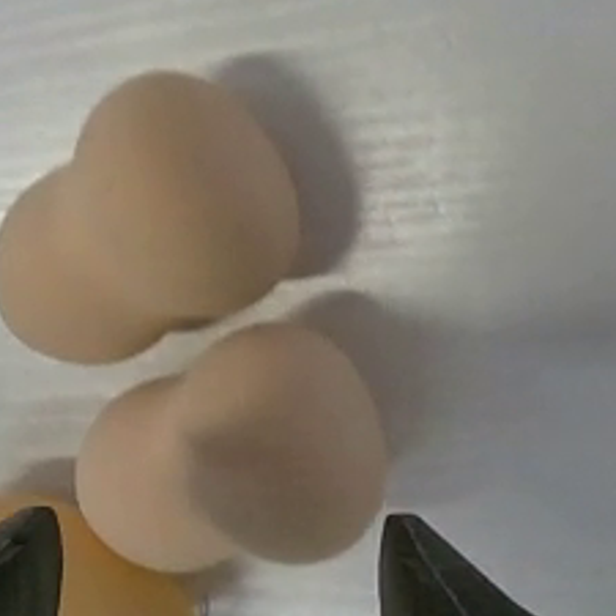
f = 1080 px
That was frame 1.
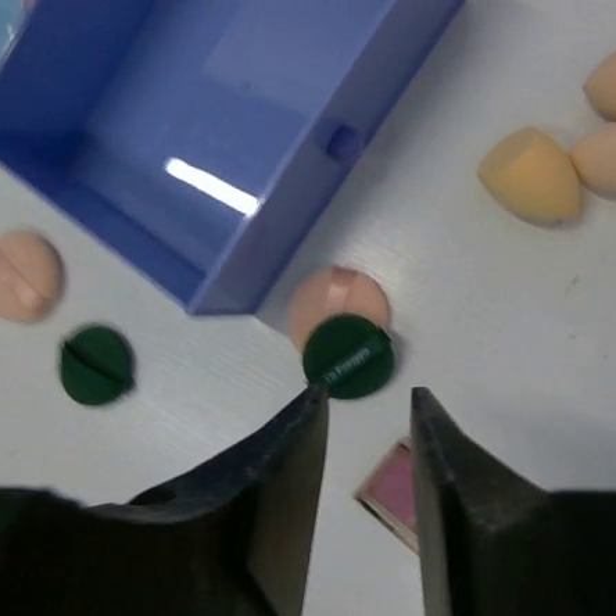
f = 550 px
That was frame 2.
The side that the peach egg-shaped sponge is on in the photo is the right.
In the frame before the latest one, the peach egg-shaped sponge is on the left.
